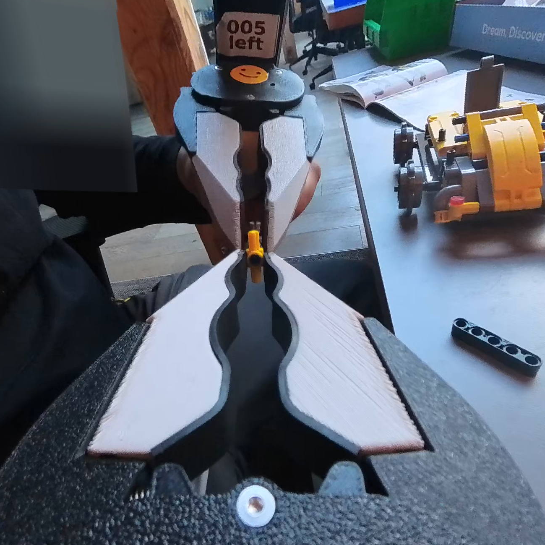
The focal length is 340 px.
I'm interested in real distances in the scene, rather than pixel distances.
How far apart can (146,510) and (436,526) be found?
4.3 cm

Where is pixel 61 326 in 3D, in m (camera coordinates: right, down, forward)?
(-0.157, 0.041, 0.242)

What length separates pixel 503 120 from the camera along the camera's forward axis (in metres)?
0.237

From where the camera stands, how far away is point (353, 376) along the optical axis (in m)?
0.079

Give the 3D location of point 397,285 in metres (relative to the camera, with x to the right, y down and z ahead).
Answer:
(0.079, 0.009, 0.218)

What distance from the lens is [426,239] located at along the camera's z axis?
0.247m

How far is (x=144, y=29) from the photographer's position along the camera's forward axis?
2.889 feet

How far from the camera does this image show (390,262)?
0.776 ft

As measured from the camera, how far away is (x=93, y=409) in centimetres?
6.8

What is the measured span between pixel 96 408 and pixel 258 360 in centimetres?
27.5

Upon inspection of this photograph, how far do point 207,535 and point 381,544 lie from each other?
2.5cm

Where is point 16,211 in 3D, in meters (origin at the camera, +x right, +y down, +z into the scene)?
(-0.192, -0.044, 0.248)

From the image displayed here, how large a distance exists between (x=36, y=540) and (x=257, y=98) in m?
0.224

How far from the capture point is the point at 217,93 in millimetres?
213

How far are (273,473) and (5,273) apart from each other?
0.916ft

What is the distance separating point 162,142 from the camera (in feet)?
1.144

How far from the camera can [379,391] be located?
0.075 metres
